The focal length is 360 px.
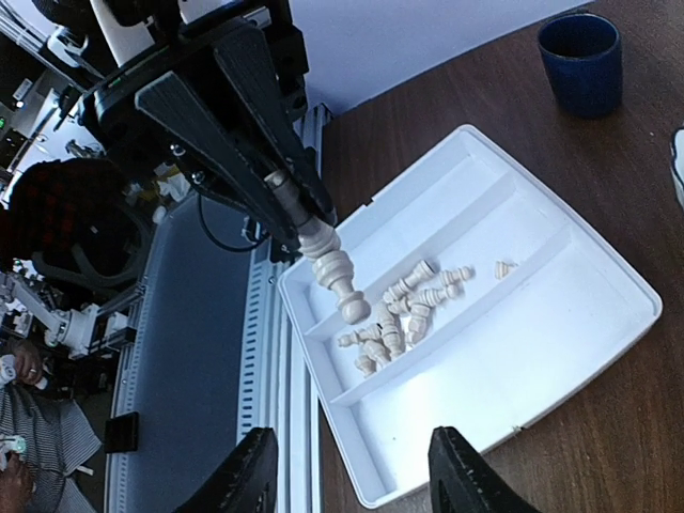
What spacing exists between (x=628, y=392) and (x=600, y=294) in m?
0.083

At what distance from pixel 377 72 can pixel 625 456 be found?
624 mm

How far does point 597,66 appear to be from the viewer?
0.814 feet

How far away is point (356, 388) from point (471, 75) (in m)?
0.425

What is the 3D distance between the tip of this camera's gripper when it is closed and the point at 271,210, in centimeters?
7.8

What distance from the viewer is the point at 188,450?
433mm

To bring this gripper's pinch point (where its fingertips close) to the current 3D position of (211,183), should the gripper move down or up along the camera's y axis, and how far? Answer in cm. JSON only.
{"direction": "up", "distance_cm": 8.5}

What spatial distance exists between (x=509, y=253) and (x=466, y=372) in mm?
113

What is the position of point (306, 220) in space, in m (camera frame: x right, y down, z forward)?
(-0.015, -0.012, 0.133)

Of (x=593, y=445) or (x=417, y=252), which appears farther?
(x=417, y=252)

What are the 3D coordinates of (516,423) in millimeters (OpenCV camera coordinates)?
(116, 116, 211)

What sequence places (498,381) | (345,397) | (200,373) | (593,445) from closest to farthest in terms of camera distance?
1. (593,445)
2. (498,381)
3. (345,397)
4. (200,373)

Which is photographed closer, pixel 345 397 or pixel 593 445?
pixel 593 445

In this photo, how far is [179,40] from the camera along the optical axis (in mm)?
119

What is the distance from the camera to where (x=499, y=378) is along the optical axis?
0.265m

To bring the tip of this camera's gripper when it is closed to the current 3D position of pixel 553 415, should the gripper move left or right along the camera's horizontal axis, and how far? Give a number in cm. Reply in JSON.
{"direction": "right", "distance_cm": 15.6}

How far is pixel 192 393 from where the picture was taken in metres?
0.480

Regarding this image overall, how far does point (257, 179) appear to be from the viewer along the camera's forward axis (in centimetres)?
11.4

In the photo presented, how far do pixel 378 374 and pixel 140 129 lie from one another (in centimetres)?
26.2

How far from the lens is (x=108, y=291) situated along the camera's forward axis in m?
1.228

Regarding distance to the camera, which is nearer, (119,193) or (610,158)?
(610,158)

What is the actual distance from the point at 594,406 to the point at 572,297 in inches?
3.57

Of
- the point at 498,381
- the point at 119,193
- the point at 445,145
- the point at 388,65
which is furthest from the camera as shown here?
the point at 119,193

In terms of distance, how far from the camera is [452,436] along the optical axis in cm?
8.4

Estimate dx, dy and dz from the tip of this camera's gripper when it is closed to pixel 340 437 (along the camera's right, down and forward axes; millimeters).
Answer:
(-8, 103, 192)

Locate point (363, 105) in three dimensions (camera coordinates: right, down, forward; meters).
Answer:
(0.027, -0.239, 0.553)

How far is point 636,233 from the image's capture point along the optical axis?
24.3cm
